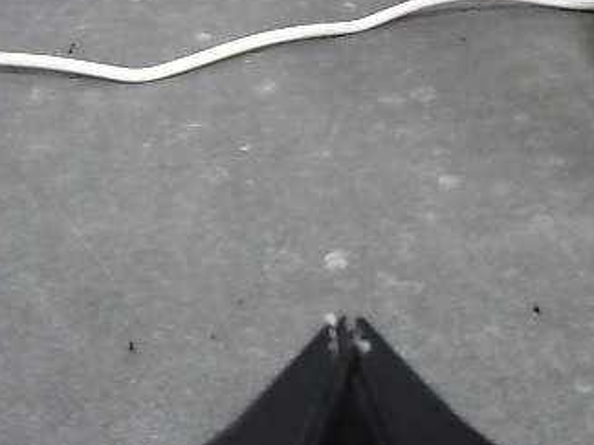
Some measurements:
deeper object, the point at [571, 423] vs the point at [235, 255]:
The point at [235, 255]
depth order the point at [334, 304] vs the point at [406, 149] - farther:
The point at [406, 149]
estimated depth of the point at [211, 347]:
0.298m
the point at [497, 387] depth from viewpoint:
0.276m
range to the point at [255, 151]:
0.402m
